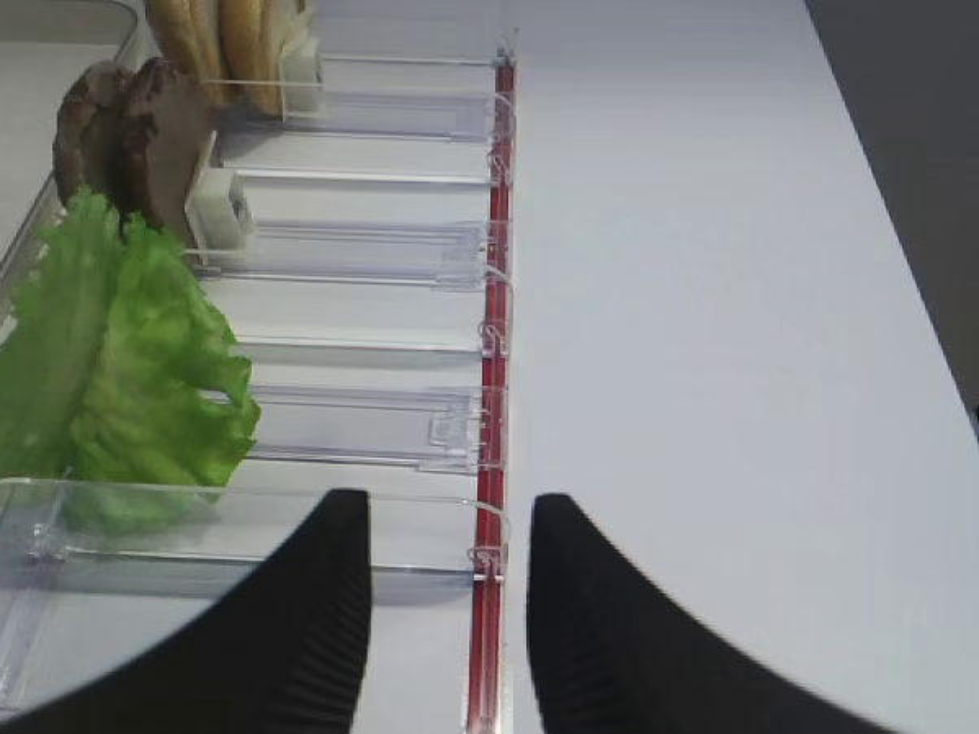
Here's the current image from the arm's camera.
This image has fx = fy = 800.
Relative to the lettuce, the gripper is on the right.
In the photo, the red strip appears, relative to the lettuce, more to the right.
